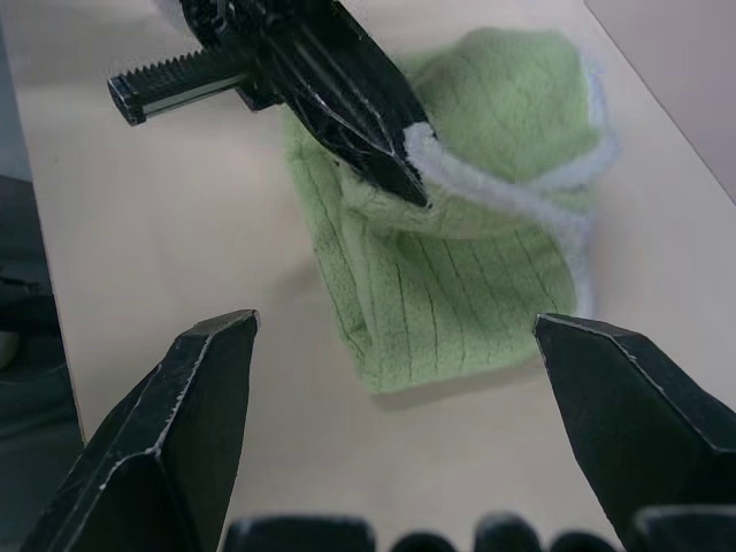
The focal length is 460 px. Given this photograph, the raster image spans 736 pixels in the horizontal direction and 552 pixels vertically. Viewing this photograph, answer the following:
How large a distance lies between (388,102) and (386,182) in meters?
0.023

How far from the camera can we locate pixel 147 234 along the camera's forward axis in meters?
0.226

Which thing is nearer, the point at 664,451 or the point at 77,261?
the point at 664,451

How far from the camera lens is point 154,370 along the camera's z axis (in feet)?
0.234

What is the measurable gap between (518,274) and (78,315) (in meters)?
0.204

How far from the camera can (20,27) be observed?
264mm

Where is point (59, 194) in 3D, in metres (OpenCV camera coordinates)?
(-0.153, -0.041, 0.229)

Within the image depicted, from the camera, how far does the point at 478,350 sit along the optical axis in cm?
19.9

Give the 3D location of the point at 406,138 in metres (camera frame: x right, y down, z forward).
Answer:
(0.013, -0.039, 0.128)

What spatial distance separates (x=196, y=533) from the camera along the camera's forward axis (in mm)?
64

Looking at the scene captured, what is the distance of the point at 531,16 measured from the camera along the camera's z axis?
1.054 feet

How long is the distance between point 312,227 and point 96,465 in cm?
18.4

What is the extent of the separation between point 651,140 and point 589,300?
0.143 m

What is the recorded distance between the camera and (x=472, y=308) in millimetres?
206

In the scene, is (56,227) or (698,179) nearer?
(56,227)

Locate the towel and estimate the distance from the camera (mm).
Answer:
[461, 289], 210 mm

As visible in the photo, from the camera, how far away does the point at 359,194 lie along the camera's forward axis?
16.2 cm

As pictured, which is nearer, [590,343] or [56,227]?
[590,343]
